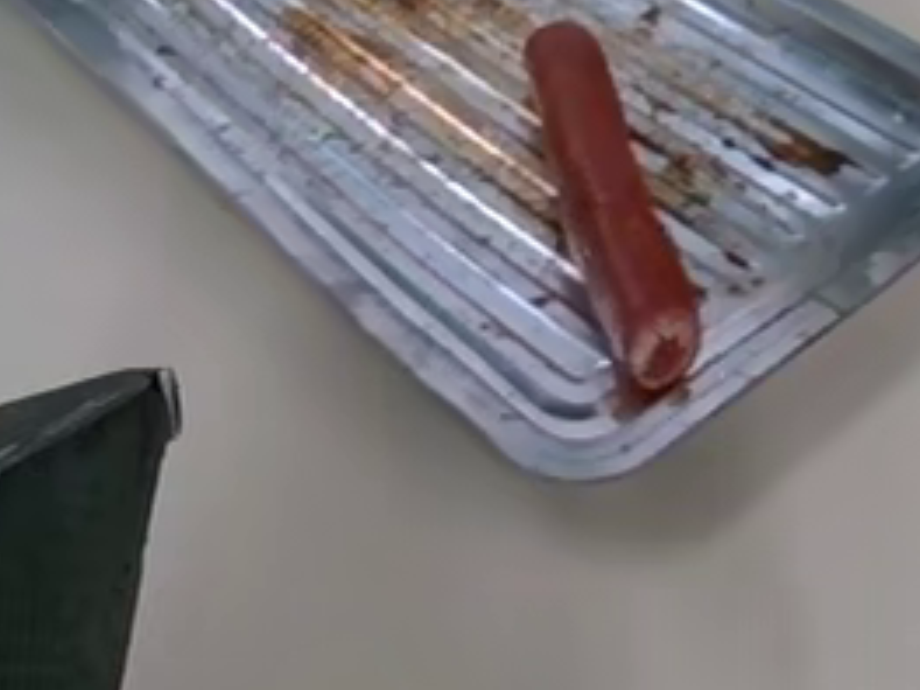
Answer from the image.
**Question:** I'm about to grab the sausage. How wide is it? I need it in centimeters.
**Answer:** 1.6 centimetres

